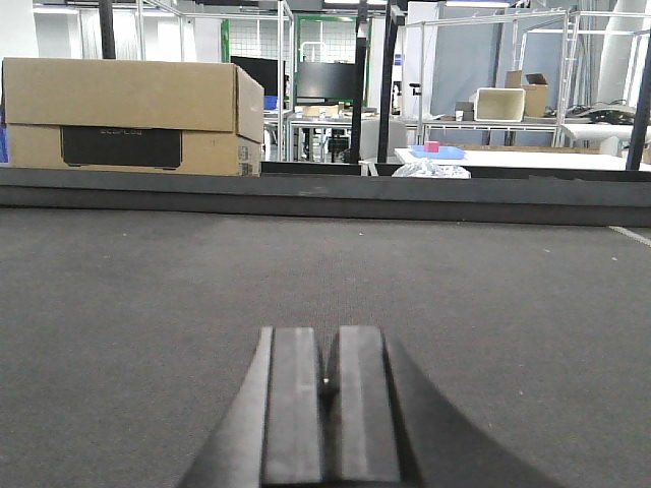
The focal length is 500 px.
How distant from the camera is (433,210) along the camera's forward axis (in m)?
0.967

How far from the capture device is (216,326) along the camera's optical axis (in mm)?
535

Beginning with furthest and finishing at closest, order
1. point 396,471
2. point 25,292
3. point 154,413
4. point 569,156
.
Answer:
point 569,156, point 25,292, point 154,413, point 396,471

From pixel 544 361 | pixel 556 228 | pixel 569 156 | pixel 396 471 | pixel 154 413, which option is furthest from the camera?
pixel 569 156

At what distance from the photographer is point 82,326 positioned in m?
0.530

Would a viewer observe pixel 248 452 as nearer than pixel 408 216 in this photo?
Yes

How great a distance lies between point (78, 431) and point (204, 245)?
1.450 ft

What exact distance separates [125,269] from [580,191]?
31.12 inches

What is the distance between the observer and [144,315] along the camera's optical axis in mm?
557

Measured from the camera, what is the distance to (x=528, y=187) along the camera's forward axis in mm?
947

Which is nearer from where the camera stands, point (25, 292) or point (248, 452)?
point (248, 452)

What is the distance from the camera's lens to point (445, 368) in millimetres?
467

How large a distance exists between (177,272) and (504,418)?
45.1 cm

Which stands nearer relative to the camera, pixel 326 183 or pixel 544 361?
pixel 544 361

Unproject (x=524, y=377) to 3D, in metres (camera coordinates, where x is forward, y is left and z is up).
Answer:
(0.452, -0.178, -0.133)

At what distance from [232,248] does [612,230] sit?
68.8 centimetres

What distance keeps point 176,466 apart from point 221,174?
720 millimetres

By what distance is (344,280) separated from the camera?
66.9 cm

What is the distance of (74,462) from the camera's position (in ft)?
1.125

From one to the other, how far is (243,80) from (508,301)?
669 millimetres

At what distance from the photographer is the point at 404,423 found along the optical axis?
3.23 inches

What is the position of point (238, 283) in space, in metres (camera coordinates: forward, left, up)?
(0.654, 0.110, -0.071)

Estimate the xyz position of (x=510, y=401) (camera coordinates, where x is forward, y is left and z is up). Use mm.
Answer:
(419, -153, -142)
